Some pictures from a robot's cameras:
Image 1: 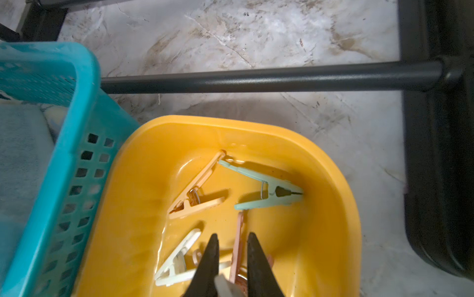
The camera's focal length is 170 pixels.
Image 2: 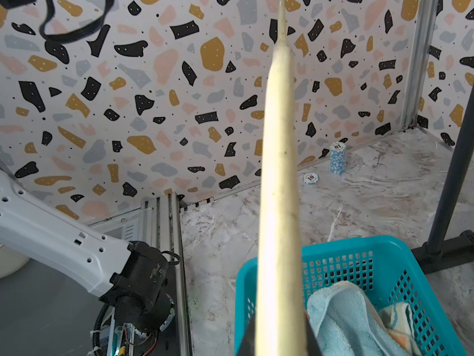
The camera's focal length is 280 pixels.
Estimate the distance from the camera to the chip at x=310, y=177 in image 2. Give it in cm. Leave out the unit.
69.7

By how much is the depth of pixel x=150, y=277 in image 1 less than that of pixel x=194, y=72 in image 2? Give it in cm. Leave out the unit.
46.3

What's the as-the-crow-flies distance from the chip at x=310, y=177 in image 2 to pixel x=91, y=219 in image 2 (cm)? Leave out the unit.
56.2

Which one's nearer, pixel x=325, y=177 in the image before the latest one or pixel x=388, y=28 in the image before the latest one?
pixel x=325, y=177 in the image before the latest one

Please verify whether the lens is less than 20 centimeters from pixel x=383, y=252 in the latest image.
No.

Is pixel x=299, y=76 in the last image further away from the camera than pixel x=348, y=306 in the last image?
Yes.

